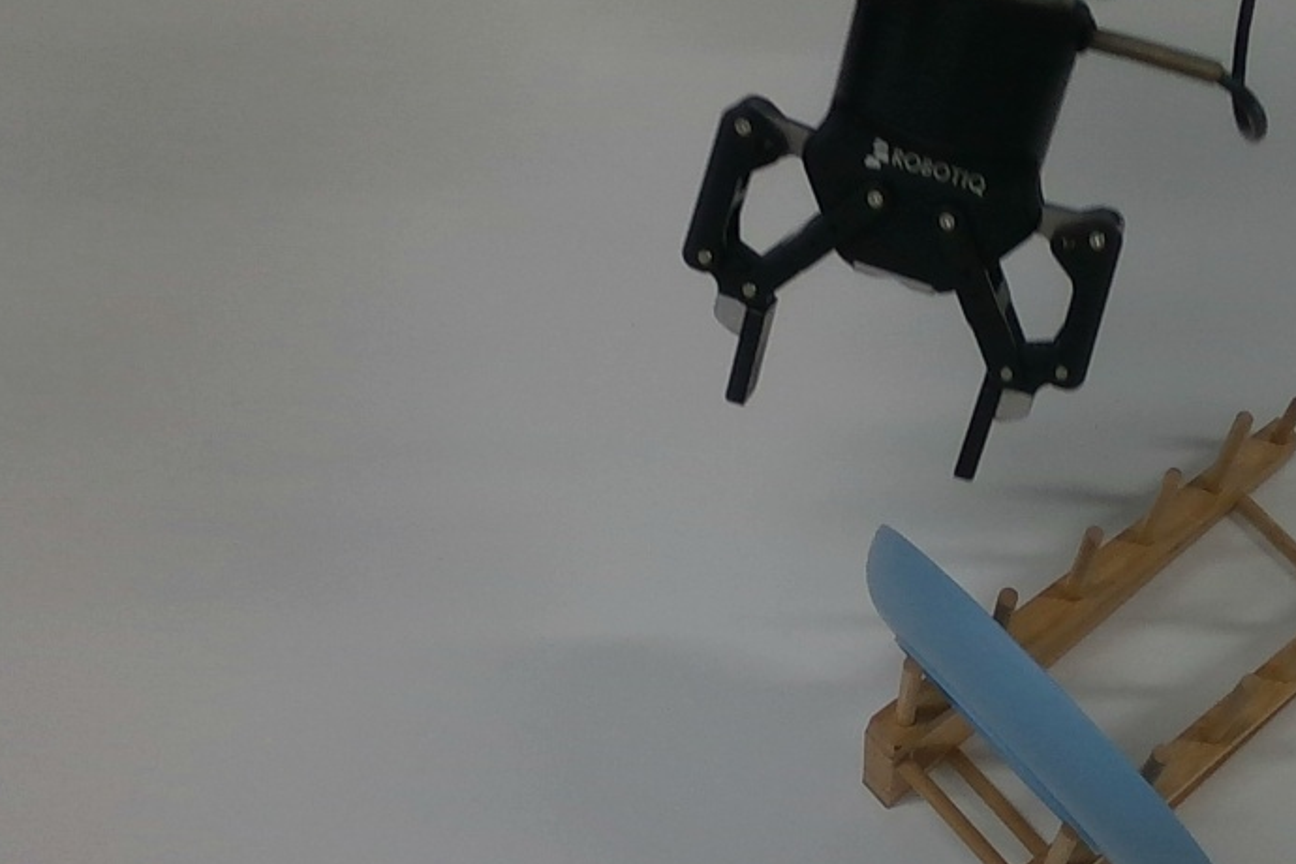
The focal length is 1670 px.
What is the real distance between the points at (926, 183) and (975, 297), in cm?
4.1
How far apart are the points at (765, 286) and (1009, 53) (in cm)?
12.0
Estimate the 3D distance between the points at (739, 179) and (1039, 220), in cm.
10.3
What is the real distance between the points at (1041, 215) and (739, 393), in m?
0.126
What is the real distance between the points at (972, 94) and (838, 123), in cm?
5.5
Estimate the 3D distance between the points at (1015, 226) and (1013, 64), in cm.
5.9
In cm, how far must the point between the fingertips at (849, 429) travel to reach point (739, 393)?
4.2
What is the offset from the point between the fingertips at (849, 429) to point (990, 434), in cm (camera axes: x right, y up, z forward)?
5.0, -0.3, -1.5
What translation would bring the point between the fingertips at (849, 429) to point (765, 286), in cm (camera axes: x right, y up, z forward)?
-2.9, 4.8, -2.8
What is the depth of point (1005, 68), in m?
0.519
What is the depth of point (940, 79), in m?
0.519
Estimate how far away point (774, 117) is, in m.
0.565
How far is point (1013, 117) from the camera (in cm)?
52.8
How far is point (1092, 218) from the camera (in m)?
0.560
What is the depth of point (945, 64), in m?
0.517
